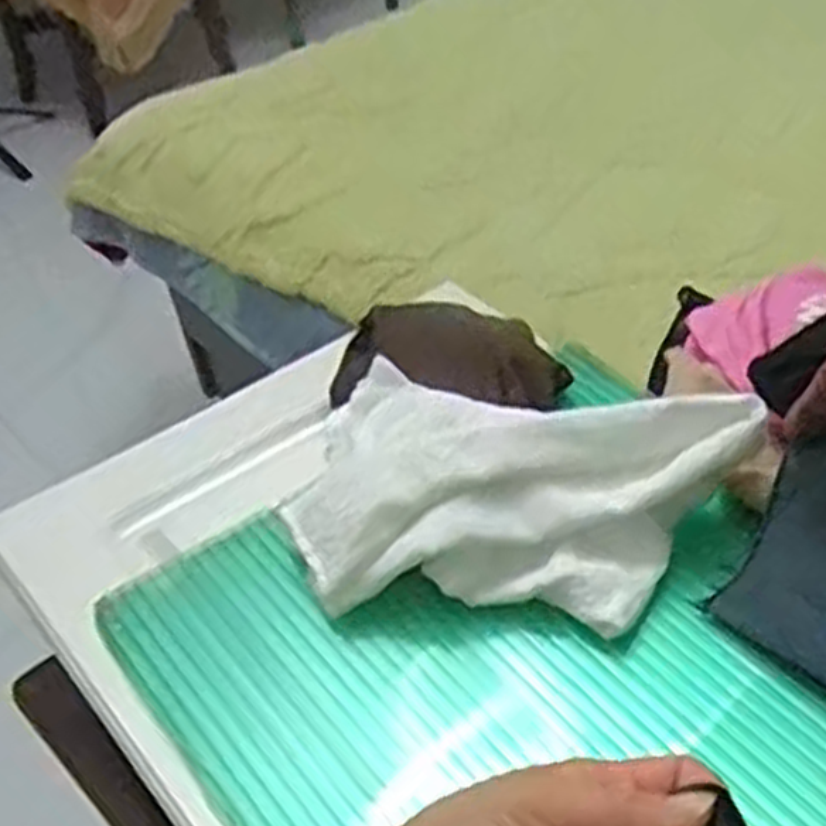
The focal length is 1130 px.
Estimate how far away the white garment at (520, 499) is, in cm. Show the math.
Endpoints: (328, 419), (748, 456)
Actual span ≈ 26.5 cm
Span in the image = √((748 − 328)² + (456 − 419)²) = 422 px
Depth = focal length × actual span ÷ span in the image = 1130 × 26.5 ÷ 422 = 71.0 cm
